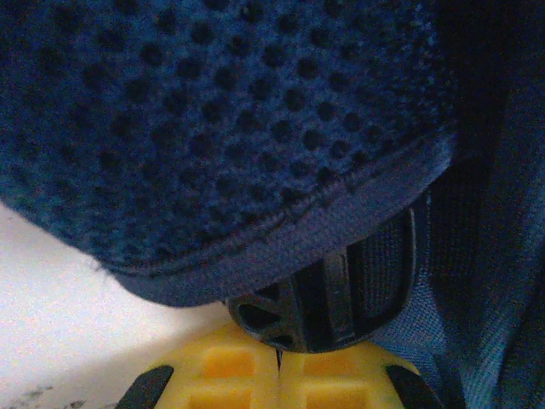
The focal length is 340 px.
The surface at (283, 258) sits 5.1 cm from the camera.
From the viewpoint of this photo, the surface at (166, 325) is 7.6 cm away.
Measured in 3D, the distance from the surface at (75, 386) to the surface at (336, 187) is 6.4 cm.
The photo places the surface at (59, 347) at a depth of 6.2 cm.
